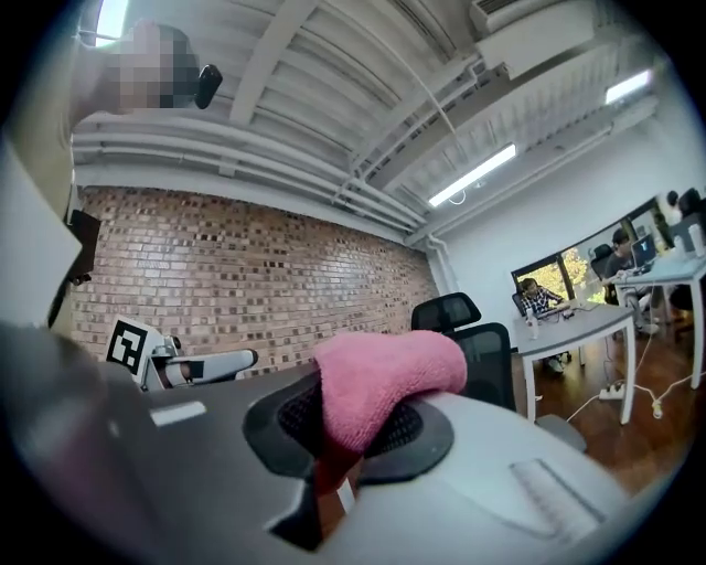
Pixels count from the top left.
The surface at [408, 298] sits 2.30 m from the camera.
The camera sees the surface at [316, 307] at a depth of 1.33 m.
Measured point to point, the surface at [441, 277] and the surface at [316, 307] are 2.63 m apart.
